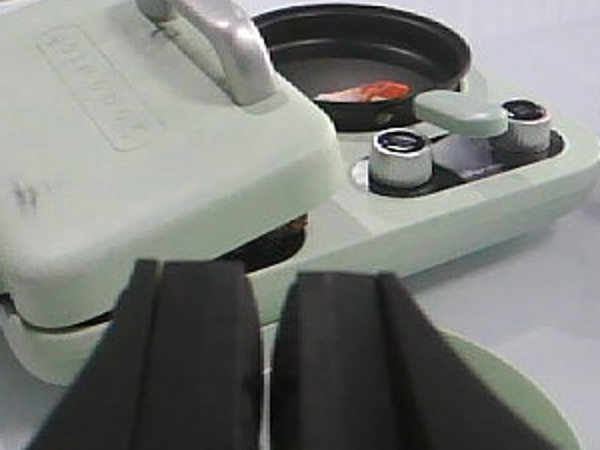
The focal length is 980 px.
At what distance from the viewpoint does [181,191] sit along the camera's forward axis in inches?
17.29

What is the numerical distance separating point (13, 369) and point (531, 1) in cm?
63.3

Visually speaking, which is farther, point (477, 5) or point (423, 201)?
point (477, 5)

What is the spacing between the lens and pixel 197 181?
0.442 meters

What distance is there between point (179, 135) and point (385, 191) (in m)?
0.121

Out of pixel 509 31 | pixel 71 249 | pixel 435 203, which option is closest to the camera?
pixel 71 249

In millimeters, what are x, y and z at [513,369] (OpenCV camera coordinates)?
(98, 65, 469)

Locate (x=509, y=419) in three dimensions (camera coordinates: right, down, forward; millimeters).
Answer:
(18, 16, 87)

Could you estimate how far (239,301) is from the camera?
106mm

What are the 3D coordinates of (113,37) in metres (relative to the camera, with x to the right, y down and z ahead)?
(-0.107, -0.107, 0.549)

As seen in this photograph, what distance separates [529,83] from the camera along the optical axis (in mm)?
776

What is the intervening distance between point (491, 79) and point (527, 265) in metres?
0.142

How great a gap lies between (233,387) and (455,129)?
0.440 m

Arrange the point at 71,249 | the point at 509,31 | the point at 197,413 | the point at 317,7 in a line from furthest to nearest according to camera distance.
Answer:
the point at 509,31
the point at 317,7
the point at 71,249
the point at 197,413

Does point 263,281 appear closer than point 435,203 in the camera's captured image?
Yes

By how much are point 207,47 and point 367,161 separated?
0.109 m

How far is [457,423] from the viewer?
0.085 meters

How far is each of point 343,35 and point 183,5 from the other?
228 millimetres

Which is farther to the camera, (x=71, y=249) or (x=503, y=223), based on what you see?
(x=503, y=223)

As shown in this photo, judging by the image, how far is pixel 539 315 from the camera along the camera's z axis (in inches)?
21.12

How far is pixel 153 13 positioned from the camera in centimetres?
55.2

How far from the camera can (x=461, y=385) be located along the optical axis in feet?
0.302

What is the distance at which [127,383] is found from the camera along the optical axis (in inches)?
3.54
